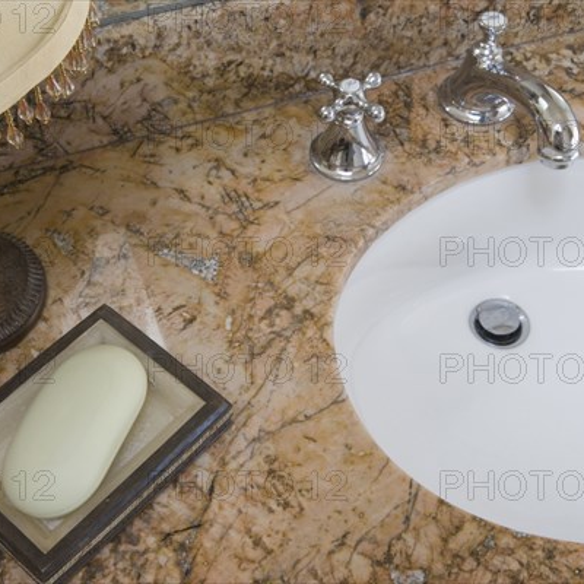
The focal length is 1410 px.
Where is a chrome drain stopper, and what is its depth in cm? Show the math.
Location: (500, 323)
Endpoints: (470, 313), (529, 332)
Span in pixels = √((529 − 470)² + (332 − 313)²) = 62 px
Physical span ≈ 5.9 cm
Distance from the camera = focal length × physical span / span in pixels = 1410 × 5.9 / 62 = 134.2 cm
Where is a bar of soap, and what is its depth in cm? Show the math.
Location: (73, 431)
Endpoints: (22, 510), (126, 349)
Span in pixels = √((126 − 22)² + (510 − 349)²) = 192 px
Physical span ≈ 14.4 cm
Distance from the camera = focal length × physical span / span in pixels = 1410 × 14.4 / 192 = 105.8 cm
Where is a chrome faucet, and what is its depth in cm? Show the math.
Location: (507, 91)
Endpoints: (465, 59), (578, 154)
Span in pixels = √((578 − 465)² + (154 − 59)²) = 148 px
Physical span ≈ 13.1 cm
Distance from the camera = focal length × physical span / span in pixels = 1410 × 13.1 / 148 = 124.8 cm
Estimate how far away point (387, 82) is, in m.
1.35
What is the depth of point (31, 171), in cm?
128.4
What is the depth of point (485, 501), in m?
1.21
